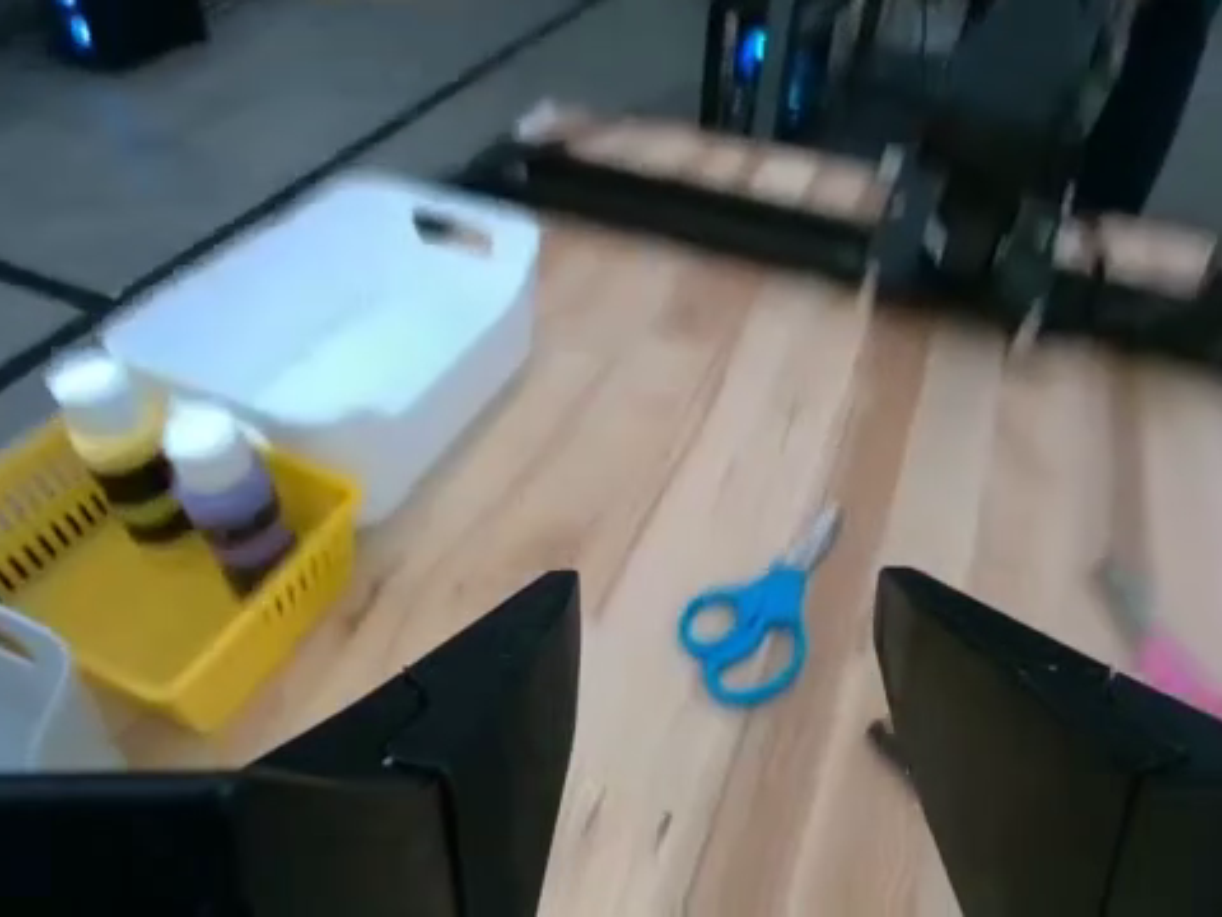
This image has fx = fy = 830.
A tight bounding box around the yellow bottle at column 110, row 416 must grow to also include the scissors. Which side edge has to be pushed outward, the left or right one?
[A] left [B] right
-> B
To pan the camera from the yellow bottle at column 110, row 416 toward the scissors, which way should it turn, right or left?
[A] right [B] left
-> A
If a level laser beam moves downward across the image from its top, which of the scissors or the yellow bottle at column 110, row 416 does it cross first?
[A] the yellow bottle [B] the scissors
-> A
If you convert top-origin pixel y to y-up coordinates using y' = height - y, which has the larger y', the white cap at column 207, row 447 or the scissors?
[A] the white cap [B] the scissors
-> A
